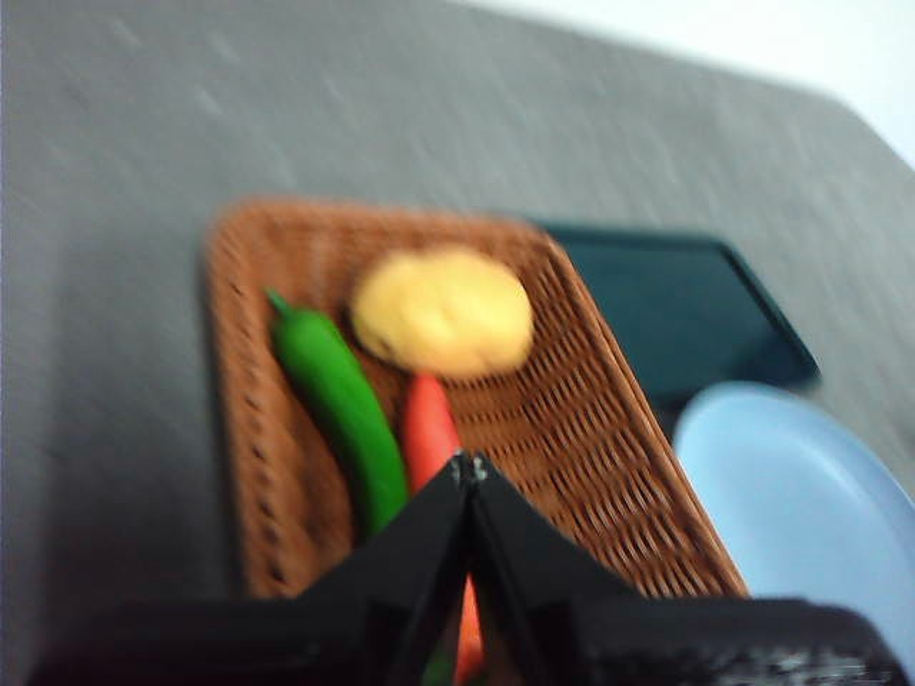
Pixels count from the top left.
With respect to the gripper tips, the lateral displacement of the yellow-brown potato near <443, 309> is 12 mm to the left.
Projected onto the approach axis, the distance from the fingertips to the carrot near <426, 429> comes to 156 mm.
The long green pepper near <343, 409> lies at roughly 278 mm from the camera.
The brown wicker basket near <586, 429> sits 213 mm from the gripper's fingertips.
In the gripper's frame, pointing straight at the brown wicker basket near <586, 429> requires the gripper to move down.
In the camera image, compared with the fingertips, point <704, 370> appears higher.
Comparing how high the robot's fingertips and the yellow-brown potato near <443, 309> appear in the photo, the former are lower.
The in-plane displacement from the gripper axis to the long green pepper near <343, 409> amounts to 54 mm to the left and 53 mm down.
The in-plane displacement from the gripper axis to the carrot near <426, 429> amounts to 20 mm to the left and 68 mm down.
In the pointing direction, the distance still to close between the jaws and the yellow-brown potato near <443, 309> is 180 mm.
